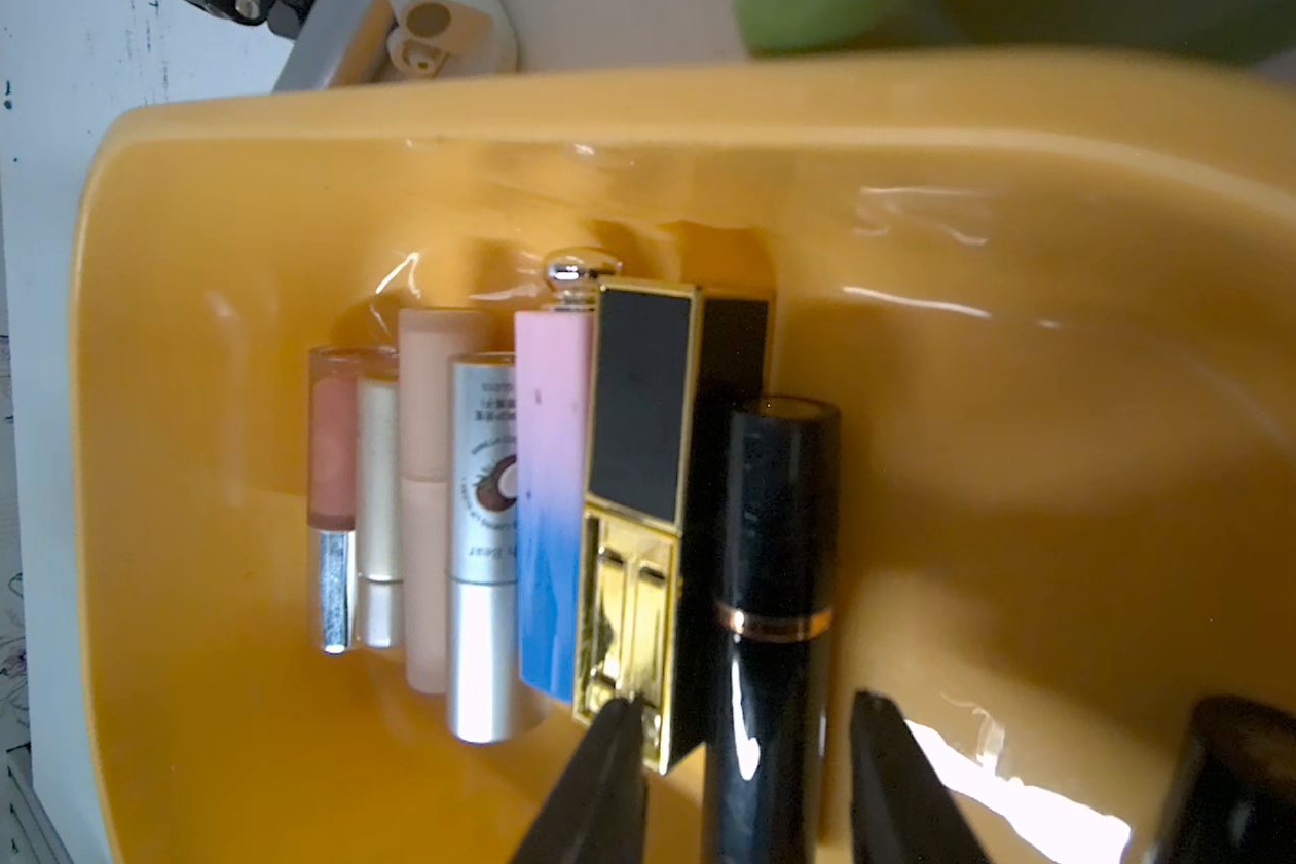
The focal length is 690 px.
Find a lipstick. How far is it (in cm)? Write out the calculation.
Location: (779, 549)
Endpoints: (718, 661), (828, 667)
Size in the image = √((828 − 718)² + (667 − 661)²) = 110 px
Real size ≈ 1.7 cm
Depth = focal length × real size / size in the image = 690 × 1.7 / 110 = 10.7 cm
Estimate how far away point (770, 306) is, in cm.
11.8
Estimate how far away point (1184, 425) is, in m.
0.088
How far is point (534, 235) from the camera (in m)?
0.147
